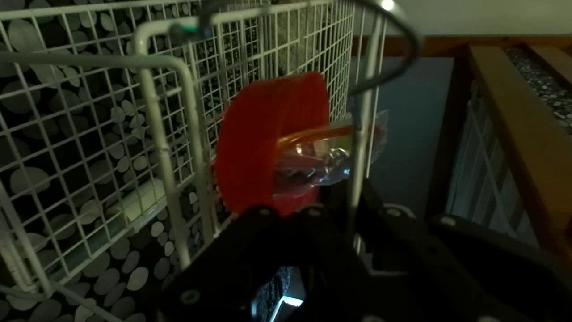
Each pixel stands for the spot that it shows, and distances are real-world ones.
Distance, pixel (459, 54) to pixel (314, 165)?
I get 115.1 cm.
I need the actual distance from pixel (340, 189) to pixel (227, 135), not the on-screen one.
It's about 8.4 cm.
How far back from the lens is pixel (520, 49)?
It's roughly 104.4 cm from the lens.
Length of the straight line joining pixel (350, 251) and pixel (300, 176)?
Somewhere around 14.8 cm.
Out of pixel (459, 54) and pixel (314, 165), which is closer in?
Should be pixel (314, 165).
